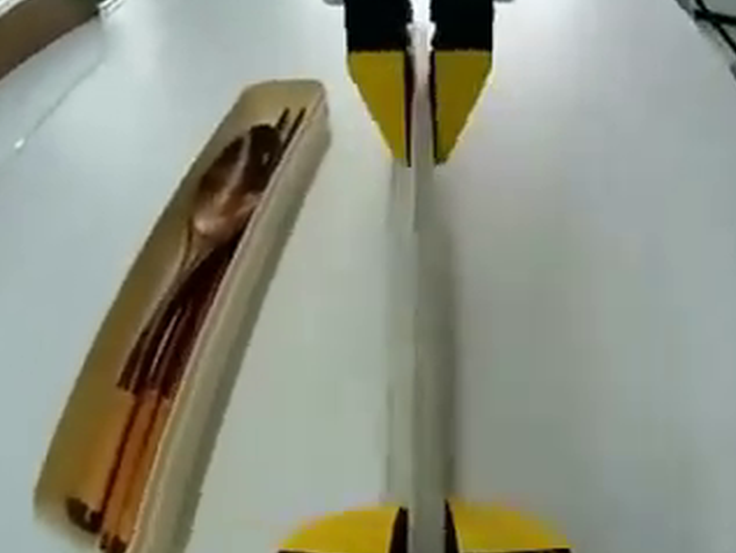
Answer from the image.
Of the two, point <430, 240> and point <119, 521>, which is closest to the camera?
Point <119, 521>.

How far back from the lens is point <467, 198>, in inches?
8.1 inches.

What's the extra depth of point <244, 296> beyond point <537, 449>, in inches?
2.1 inches.

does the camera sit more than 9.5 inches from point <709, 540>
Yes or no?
No.

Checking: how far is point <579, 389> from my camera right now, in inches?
5.7 inches.

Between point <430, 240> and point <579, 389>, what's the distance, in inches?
3.3 inches.

